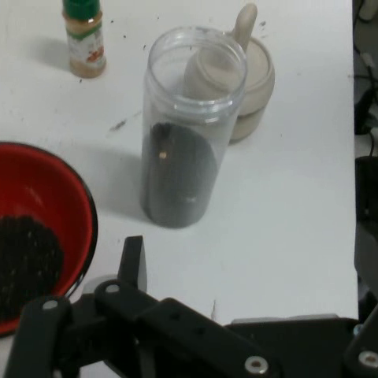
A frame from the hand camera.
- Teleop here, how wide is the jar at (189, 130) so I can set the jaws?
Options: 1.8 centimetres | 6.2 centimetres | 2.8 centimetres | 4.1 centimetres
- 6.2 centimetres
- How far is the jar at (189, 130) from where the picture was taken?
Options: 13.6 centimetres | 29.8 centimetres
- 29.8 centimetres
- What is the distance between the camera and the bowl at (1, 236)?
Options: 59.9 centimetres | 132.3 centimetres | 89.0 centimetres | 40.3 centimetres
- 40.3 centimetres
